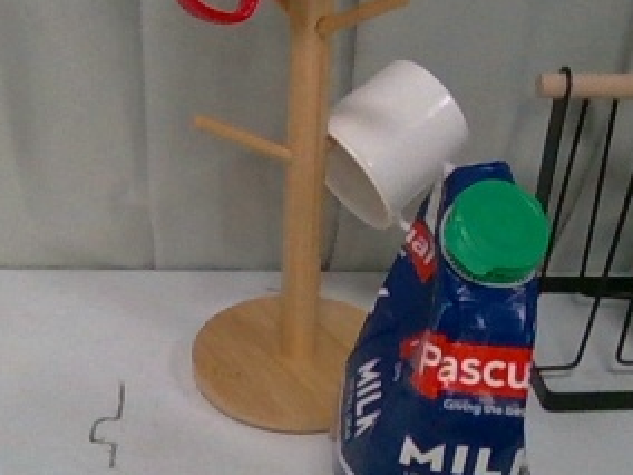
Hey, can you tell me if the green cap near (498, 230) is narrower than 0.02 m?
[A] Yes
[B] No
[B] No
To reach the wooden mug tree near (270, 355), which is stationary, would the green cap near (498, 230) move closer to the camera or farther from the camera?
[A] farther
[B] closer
[A] farther
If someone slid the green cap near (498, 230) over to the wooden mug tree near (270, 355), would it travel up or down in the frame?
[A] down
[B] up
[A] down
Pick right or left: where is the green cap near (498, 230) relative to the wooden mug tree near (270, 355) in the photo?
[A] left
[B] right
[B] right
